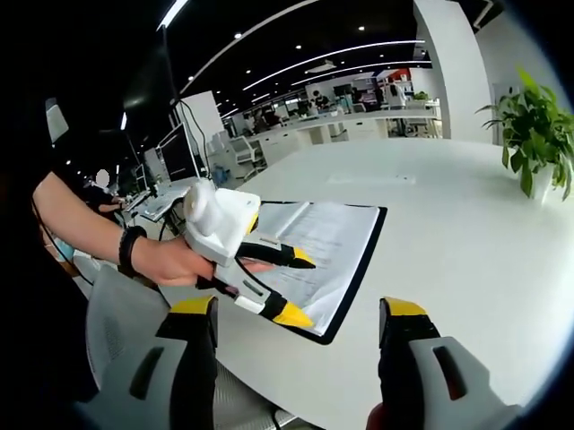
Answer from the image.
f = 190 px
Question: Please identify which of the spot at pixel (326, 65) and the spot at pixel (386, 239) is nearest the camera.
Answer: the spot at pixel (386, 239)

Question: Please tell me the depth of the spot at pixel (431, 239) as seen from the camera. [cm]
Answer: 27.2 cm

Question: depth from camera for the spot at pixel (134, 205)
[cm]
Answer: 116.9 cm

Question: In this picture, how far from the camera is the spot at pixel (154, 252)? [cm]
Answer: 17.3 cm

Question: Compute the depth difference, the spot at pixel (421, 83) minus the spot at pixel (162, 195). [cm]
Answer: 323.5 cm

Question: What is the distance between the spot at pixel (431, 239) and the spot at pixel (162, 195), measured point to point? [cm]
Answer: 98.9 cm

